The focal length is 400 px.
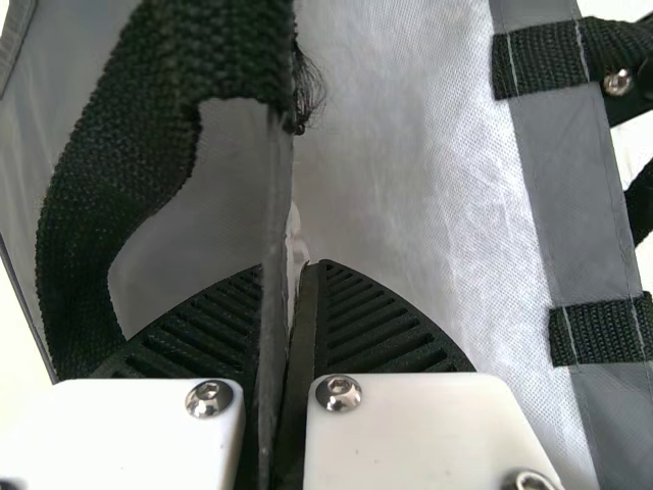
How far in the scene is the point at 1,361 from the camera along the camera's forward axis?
0.36 m
